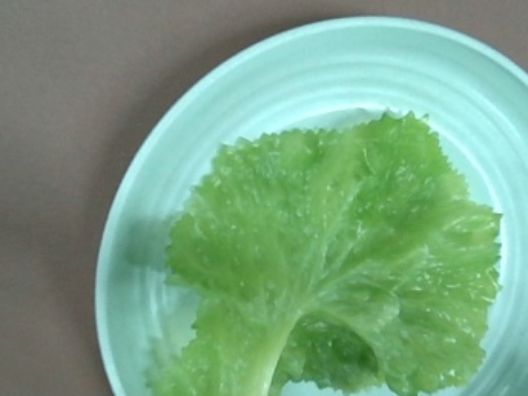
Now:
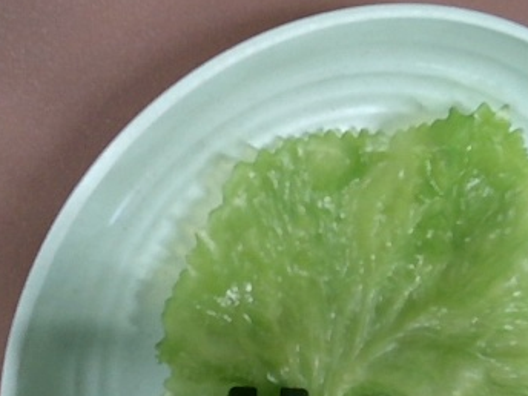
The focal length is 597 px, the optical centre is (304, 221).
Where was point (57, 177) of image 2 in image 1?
[135, 137]
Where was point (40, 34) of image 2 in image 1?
[124, 40]
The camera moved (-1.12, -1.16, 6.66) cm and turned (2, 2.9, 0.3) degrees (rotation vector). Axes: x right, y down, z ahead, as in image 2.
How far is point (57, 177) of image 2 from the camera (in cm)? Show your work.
In image 1: (135, 137)
Lens distortion: small
Without the rotation = (135, 137) rotated by (-2, -2.9, -0.3) degrees = (102, 158)
Shift in x = 102 − 57 = 45 px
Pixels from centre = 102 − 304 = -202 px
Depth = (focal length × move right − pixels from centre × move ahead) / shift = (597 × (-1.12) − (-202) × 6.66) / 45 = (-668.64 − (-1345.32)) / 45 = 676.68 / 45 = 15.0 cm
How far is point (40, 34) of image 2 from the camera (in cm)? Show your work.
In image 1: (124, 40)
Lens distortion: small
Without the rotation = (124, 40) rotated by (-2, -2.9, -0.3) degrees = (92, 61)
Shift in x = 92 − 40 = 52 px
Pixels from centre = 92 − 304 = -212 px
Depth = (focal length × move right − pixels from centre × move ahead) / shift = (597 × (-1.12) − (-212) × 6.66) / 52 = (-668.64 − (-1411.92)) / 52 = 743.28 / 52 = 14.3 cm
